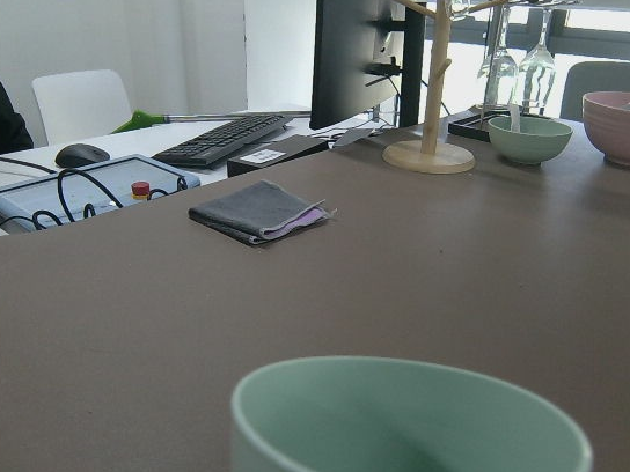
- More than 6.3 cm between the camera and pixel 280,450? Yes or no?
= Yes
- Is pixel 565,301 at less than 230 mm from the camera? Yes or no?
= No
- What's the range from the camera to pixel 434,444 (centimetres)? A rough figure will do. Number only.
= 15
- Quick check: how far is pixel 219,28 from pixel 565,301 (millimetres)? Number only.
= 2161
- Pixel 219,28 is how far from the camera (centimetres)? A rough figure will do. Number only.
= 232
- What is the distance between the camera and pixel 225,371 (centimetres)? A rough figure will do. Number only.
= 39
